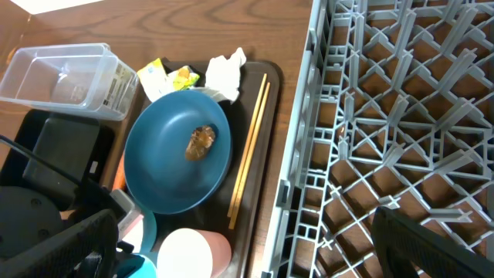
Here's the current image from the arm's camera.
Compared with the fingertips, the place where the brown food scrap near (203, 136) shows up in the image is higher.
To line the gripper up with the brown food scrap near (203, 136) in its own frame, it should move 7.0cm left and 9.8cm down.
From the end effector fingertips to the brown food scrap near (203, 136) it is 32.8cm.
